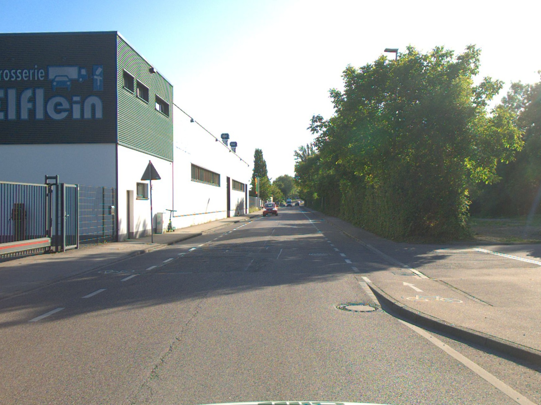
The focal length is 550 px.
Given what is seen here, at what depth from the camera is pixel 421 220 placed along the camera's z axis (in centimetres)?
2235

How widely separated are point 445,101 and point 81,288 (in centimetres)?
1597

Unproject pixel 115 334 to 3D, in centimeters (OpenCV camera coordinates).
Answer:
(-188, 153, 663)

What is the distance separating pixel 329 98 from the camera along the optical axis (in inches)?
1048

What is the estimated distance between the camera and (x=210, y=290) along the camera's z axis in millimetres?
9964

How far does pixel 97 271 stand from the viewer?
13642 mm

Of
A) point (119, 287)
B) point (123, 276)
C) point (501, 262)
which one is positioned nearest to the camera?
point (119, 287)

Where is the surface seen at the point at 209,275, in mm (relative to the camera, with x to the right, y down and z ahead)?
(-1353, 1553, 12104)

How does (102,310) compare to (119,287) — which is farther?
(119,287)

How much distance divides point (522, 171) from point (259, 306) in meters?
71.7

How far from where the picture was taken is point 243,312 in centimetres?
811

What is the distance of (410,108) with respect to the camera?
72.1 feet

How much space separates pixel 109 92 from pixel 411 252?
13.4 meters

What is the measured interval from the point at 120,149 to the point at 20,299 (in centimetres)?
1359

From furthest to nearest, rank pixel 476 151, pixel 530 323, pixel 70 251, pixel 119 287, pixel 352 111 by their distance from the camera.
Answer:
pixel 352 111 → pixel 476 151 → pixel 70 251 → pixel 119 287 → pixel 530 323

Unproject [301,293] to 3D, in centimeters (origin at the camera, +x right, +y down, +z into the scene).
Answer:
(54, 154, 972)

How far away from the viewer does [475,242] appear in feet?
67.9

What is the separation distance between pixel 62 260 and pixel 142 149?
10.7 m

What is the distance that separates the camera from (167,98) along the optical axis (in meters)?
30.7

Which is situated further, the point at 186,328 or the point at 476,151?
the point at 476,151

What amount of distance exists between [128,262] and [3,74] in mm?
11837

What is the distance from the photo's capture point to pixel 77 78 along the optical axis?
2234 cm

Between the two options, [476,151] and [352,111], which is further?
[352,111]
